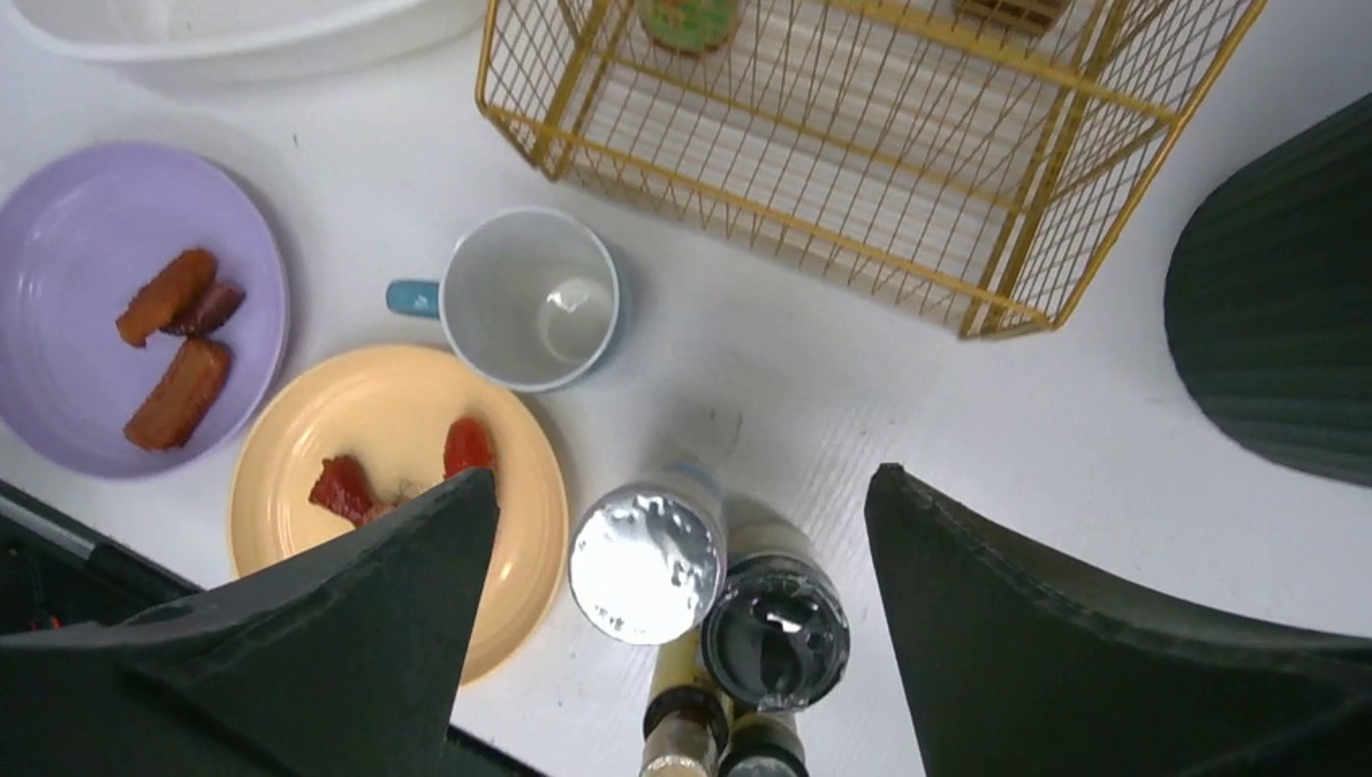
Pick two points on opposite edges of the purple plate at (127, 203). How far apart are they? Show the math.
Real size: about 19.5 cm
Opposite edges: (143, 144), (143, 475)
Size in the image = 475 - 144 = 331 px
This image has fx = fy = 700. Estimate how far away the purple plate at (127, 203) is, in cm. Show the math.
Distance = focal length * real size / size in the image = 700 * 19.5 / 331 = 41.2 cm
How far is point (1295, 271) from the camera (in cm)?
28.3
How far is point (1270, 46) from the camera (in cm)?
38.1
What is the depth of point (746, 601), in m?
0.288
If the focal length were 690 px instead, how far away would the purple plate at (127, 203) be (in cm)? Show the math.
Distance = focal length * real size / size in the image = 690 * 19.5 / 331 = 40.6 cm
